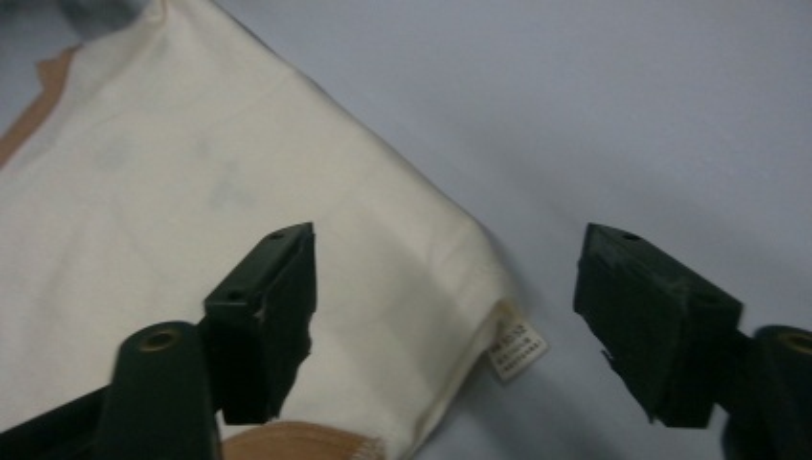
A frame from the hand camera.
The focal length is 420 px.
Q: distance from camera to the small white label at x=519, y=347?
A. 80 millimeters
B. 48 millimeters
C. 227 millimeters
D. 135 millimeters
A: D
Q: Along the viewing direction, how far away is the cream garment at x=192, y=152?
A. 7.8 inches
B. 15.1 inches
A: A
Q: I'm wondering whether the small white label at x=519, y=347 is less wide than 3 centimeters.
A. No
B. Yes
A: B
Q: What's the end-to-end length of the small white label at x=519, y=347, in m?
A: 0.018 meters
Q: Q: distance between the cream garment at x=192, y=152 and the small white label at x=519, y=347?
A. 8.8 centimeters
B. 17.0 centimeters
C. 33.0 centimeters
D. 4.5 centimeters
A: B
